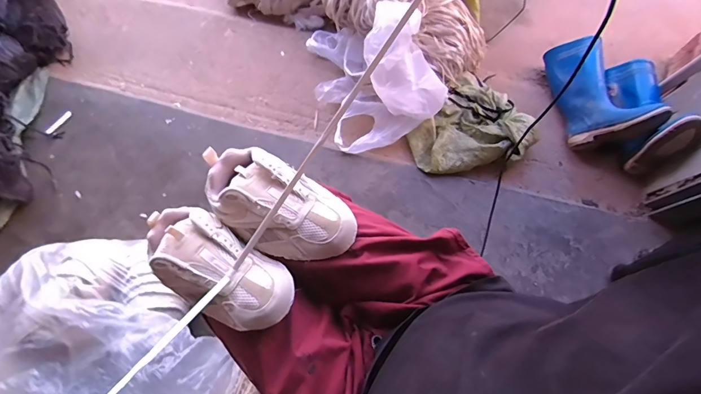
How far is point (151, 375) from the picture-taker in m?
0.706

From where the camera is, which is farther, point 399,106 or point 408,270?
point 399,106

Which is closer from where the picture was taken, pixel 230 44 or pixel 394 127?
pixel 394 127

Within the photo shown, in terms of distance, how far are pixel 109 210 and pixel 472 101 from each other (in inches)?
42.08

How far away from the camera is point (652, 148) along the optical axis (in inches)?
34.28

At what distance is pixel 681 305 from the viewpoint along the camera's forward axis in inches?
9.15

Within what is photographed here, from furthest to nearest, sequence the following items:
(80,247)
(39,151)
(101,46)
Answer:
(101,46) > (39,151) > (80,247)

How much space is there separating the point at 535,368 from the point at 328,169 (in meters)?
0.829

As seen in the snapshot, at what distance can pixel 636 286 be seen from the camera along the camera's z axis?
0.930ft

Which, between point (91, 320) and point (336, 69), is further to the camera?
point (336, 69)

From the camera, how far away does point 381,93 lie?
3.312 ft

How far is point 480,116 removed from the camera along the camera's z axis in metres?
1.042

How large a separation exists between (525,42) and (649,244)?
735 mm

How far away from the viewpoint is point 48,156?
1.093m

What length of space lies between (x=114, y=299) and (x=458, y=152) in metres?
0.906

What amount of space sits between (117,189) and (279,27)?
0.727 m

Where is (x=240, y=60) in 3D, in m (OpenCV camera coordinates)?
(-0.354, -0.442, 1.196)

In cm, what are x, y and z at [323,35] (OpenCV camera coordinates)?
(-8.7, -51.5, 118.4)

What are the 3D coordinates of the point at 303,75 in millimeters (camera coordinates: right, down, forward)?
(-149, -385, 1174)

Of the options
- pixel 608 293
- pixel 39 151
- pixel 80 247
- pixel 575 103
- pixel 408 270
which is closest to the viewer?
pixel 608 293

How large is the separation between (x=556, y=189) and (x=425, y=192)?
34.5 centimetres

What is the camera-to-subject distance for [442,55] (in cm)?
105.2

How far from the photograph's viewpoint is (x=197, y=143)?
3.549 feet
